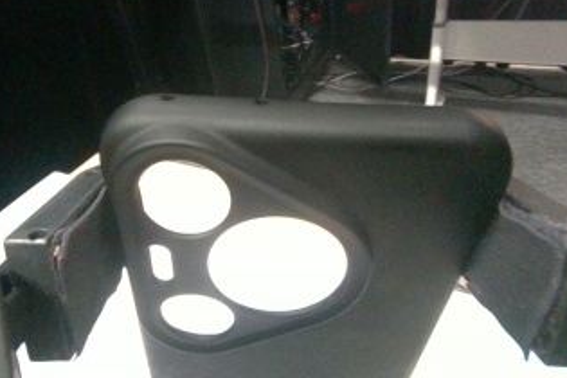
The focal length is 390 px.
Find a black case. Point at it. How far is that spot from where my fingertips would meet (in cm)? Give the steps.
Where the fingertips would meet: at (278, 183), depth ≈ 11.2 cm
Black case: at (389, 173), depth ≈ 7.3 cm
Ahead = object depth - fingertip depth = 7.3 - 11.2 = -3.9 cm
Right of the fingertips ≈ 1.8 cm
Down from the fingertips ≈ -0.4 cm
Total distance = √(ahead² + right² + down²) = √((-3.9)² + 1.8² + (-0.4)²) = 4.3 cm
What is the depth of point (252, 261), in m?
0.082
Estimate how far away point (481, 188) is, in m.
0.073
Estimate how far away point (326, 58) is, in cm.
204.5
